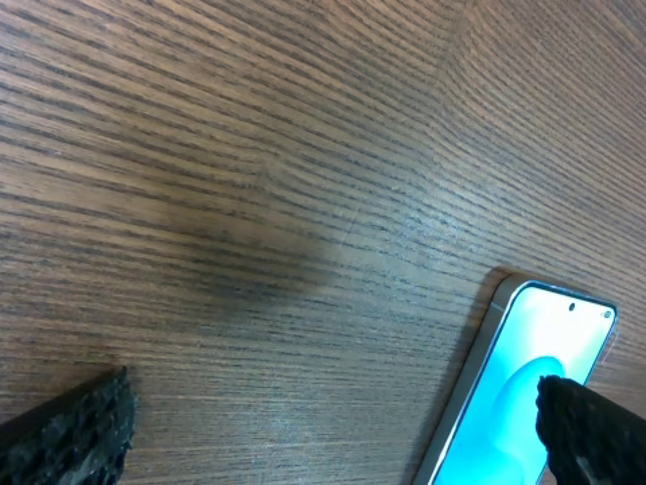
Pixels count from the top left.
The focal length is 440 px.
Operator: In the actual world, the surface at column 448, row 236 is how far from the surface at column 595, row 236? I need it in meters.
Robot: Looks like 0.076 metres.
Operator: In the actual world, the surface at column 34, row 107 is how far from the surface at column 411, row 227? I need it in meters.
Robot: Looks like 0.089 metres.
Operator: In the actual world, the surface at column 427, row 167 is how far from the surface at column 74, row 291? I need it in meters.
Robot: Looks like 0.089 metres.
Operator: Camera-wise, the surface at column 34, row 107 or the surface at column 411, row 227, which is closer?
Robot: Looks like the surface at column 34, row 107.
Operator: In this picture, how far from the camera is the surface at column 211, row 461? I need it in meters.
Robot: Roughly 0.116 metres.
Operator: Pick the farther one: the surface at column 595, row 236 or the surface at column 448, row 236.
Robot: The surface at column 595, row 236.
